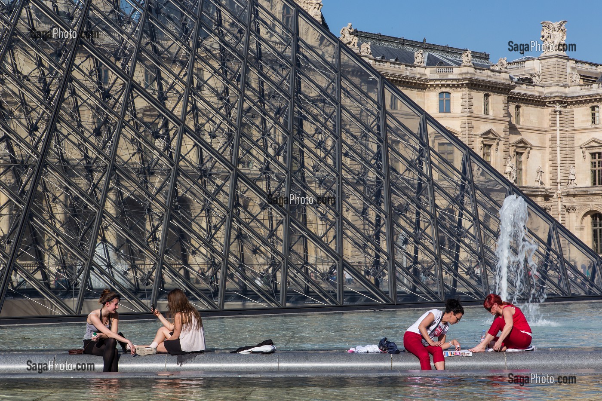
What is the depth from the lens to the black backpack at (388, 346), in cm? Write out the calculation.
Edge pixels: (379, 340), (399, 353)
Actual size parallel to the image plane ≈ 23.7 cm
Apparent size = sqrt((399 - 379)^2 + (353 - 340)^2) = 24 px
Focal length ≈ 1670 px
Distance = focal length * actual size / apparent size = 1670 * 23.7 / 24 = 1649.1 cm
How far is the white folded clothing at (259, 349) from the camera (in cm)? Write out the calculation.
Edge pixels: (240, 351), (275, 350)
Actual size parallel to the image plane ≈ 35.0 cm
Apparent size = sqrt((275 - 240)^2 + (351 - 350)^2) = 35 px
Distance = focal length * actual size / apparent size = 1670 * 35.0 / 35 = 1670.0 cm
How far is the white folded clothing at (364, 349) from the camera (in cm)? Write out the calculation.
Edge pixels: (347, 351), (381, 351)
Actual size parallel to the image plane ≈ 35.3 cm
Apparent size = 381 - 347 = 34 px
Distance = focal length * actual size / apparent size = 1670 * 35.3 / 34 = 1733.9 cm
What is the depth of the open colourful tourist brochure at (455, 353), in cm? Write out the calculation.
Edge pixels: (443, 353), (472, 353)
Actual size parallel to the image plane ≈ 29.4 cm
Apparent size = 472 - 443 = 29 px
Distance = focal length * actual size / apparent size = 1670 * 29.4 / 29 = 1693.0 cm
